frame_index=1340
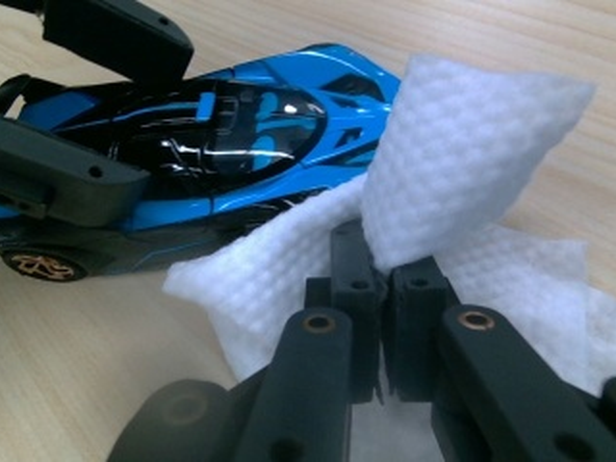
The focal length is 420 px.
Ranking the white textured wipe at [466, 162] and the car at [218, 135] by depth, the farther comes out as the car.
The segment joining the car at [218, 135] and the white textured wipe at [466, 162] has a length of 7 centimetres.
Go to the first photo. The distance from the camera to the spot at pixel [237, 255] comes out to 8 centimetres.
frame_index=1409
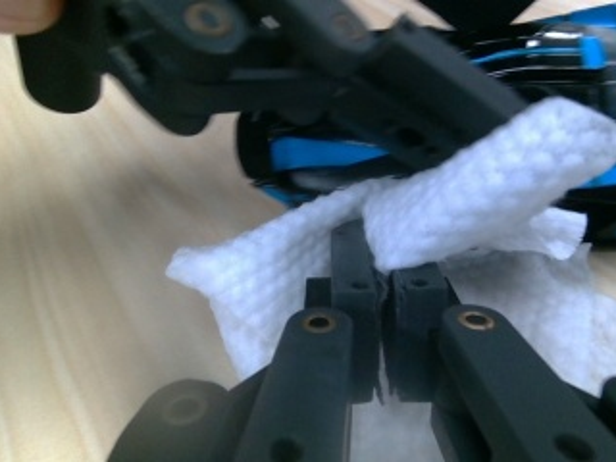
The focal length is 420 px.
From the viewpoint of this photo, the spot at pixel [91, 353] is 13 centimetres away.
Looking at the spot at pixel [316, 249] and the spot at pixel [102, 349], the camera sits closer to the spot at pixel [316, 249].
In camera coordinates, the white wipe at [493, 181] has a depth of 6 centimetres.
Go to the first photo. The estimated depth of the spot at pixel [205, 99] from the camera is 12 centimetres.
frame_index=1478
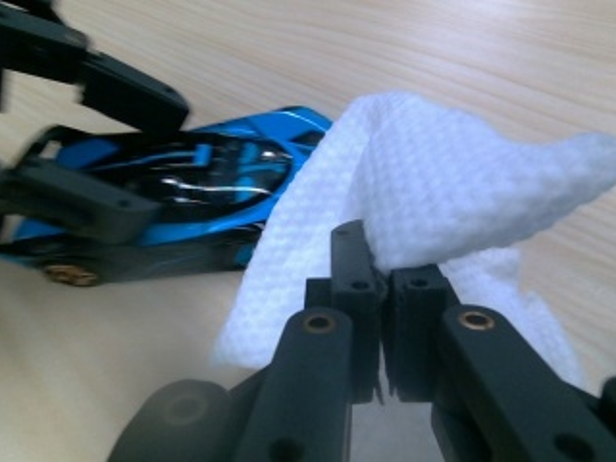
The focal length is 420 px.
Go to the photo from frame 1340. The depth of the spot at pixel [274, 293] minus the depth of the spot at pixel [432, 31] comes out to -8 centimetres.
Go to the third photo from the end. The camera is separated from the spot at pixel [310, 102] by 12 centimetres.
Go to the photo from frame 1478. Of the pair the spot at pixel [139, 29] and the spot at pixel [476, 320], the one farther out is the spot at pixel [139, 29].
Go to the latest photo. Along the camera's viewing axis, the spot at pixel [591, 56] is 20 centimetres out.
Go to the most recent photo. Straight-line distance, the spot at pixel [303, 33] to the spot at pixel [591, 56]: 16 centimetres.
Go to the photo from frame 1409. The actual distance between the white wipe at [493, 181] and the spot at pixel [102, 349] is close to 12 centimetres.
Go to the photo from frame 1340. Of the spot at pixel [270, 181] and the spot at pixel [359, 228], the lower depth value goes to the spot at pixel [359, 228].
